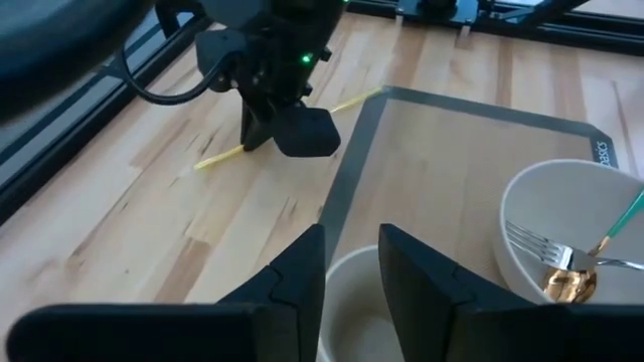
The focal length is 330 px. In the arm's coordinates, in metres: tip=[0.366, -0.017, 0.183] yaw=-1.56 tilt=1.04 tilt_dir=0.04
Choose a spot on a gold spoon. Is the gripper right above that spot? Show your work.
Gold spoon: pixel (567, 287)
Going straight down, the gripper lands: below the image
Error right in the image: about 0.185 m
Error up in the image: about 0.053 m
Image right, in the arm's axes = (cos(yaw), sin(yaw)) = (cos(-1.56), sin(-1.56)) = (0.011, -1.000)
Image up, in the arm's axes = (-sin(yaw), cos(yaw)) = (1.000, 0.011)
Move = error right * image right + error up * image up = 0.185 * (0.011, -1.000) + 0.053 * (1.000, 0.011) = (0.055, -0.184) m
Goal = tip + move = (0.366, -0.017) + (0.055, -0.184) = (0.421, -0.201) m
Distance to move = sqrt(0.055^2 + (-0.184)^2) = 0.192 m
Lined up (within 0.02 m)? 0.192 >= 0.02, so no
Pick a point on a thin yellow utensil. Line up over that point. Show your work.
Thin yellow utensil: pixel (358, 99)
Going straight down, the gripper lands: below the image
Error right in the image: about 0.025 m
Error up in the image: about 0.323 m
Image right, in the arm's axes = (cos(yaw), sin(yaw)) = (cos(-1.56), sin(-1.56)) = (0.011, -1.000)
Image up, in the arm's axes = (-sin(yaw), cos(yaw)) = (1.000, 0.011)
Move = error right * image right + error up * image up = 0.025 * (0.011, -1.000) + 0.323 * (1.000, 0.011) = (0.323, -0.021) m
Goal = tip + move = (0.366, -0.017) + (0.323, -0.021) = (0.689, -0.038) m
Distance to move = sqrt(0.323^2 + (-0.021)^2) = 0.324 m
Lined up before the move (within 0.02 m)? 0.324 >= 0.02, so no
